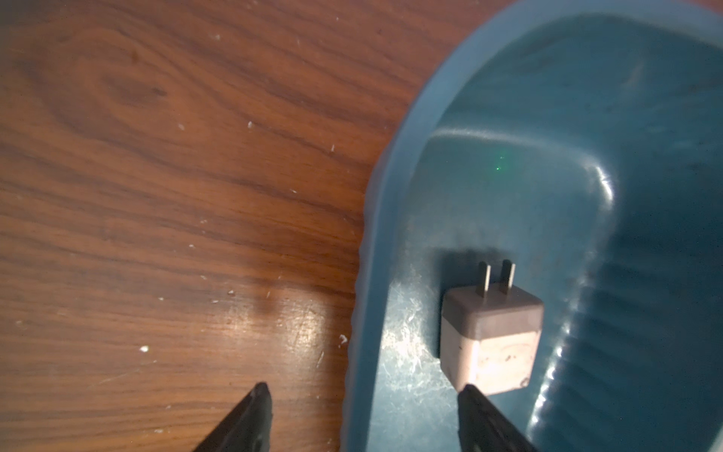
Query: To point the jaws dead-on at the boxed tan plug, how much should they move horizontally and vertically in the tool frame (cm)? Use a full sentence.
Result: For a straight-on approach to the boxed tan plug, shift the end effector 6 cm right and 0 cm up.
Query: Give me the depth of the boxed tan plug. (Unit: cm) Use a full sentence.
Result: The boxed tan plug has a depth from the camera of 11 cm.
